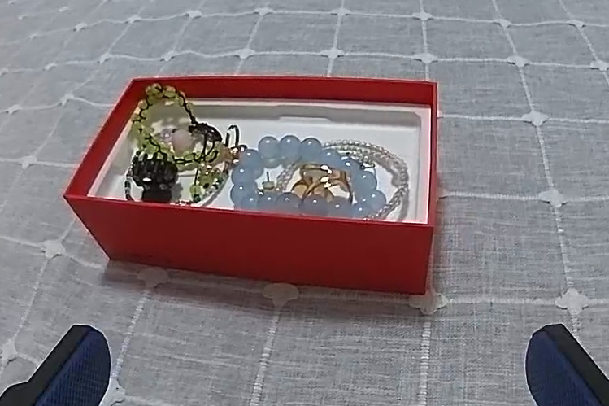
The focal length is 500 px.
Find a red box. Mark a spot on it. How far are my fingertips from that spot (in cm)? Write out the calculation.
Where the fingertips would meet: at (326, 322), depth ~ 12.9 cm
Red box: at (280, 247), depth ~ 22.2 cm
Forward = object depth - fingertip depth = 22.2 - 12.9 = 9.3 cm
Right of the fingertips ~ -2.0 cm
Down from the fingertips ~ -0.8 cm
Distance = sqrt(forward**2 + right**2 + down**2) = sqrt(9.3**2 + (-2.0)**2 + (-0.8)**2) = 9.5 cm
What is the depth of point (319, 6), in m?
0.45
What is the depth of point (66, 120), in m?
0.37
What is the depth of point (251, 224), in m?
0.21
